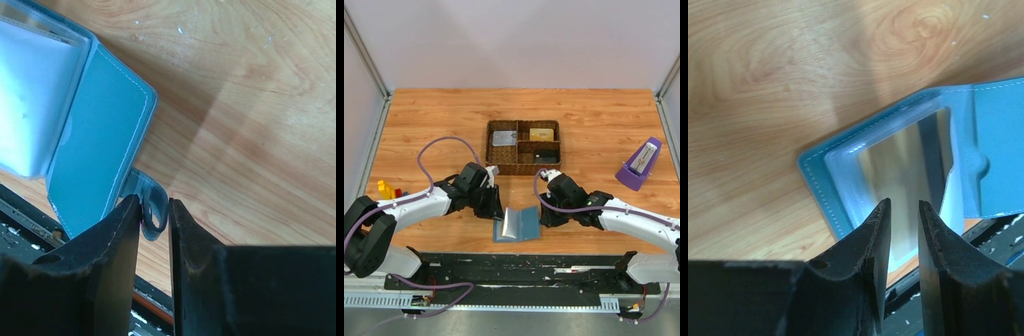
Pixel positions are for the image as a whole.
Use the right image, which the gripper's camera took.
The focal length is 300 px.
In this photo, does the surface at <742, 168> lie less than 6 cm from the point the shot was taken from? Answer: no
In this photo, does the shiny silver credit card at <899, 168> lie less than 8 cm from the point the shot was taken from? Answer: no
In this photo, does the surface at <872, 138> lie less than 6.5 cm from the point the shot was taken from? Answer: no
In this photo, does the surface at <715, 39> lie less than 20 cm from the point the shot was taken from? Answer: yes
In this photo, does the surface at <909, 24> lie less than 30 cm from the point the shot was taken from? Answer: yes
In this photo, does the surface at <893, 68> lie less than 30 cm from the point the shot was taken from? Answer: yes
